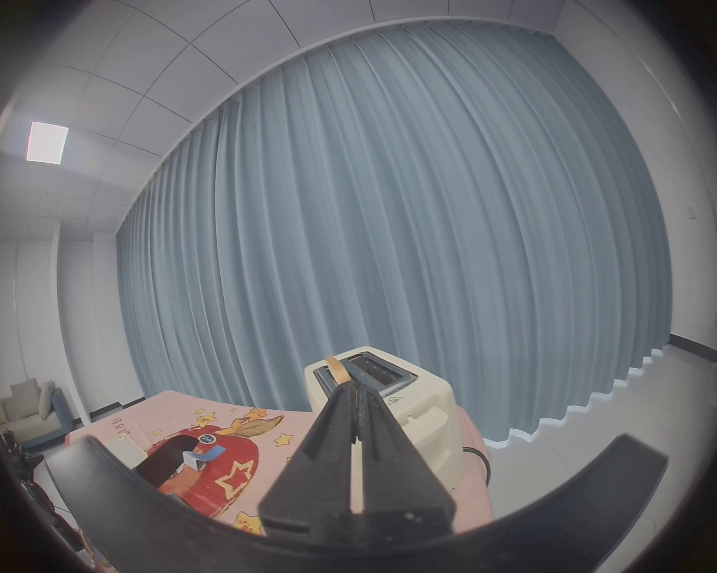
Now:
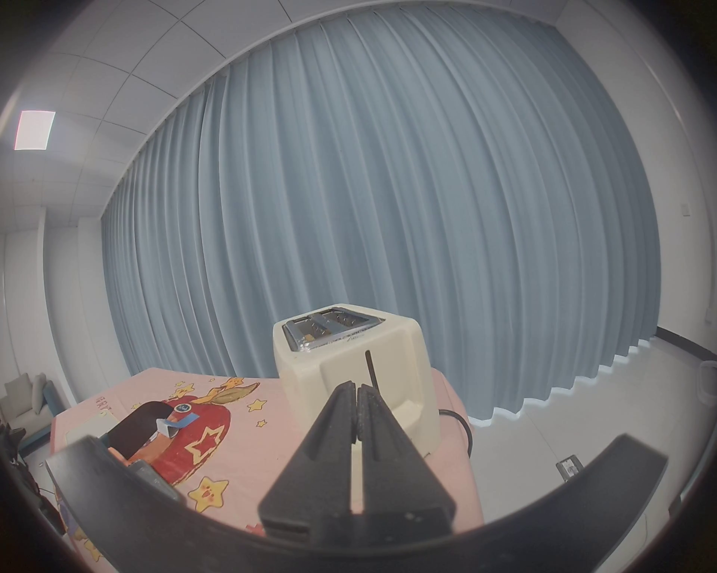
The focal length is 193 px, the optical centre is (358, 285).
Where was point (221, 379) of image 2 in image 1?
[243, 410]
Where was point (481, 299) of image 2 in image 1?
[496, 324]
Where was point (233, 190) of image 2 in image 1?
[250, 217]
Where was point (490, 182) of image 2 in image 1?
[503, 206]
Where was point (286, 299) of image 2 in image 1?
[304, 326]
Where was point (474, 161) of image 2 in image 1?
[487, 186]
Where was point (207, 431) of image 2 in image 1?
[236, 465]
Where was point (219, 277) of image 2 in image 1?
[236, 301]
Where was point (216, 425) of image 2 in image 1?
[244, 460]
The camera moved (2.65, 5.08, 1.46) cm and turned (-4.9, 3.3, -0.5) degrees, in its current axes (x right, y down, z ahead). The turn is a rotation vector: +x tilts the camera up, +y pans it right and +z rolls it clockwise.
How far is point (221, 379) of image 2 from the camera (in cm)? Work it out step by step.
Same point in image 1: (243, 410)
Lens distortion: too large to triangulate
Depth by eye ≈ 43.7 cm
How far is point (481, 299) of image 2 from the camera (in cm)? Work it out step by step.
Same point in image 1: (496, 324)
Lens distortion: too large to triangulate
Depth by eye ≈ 79.0 cm
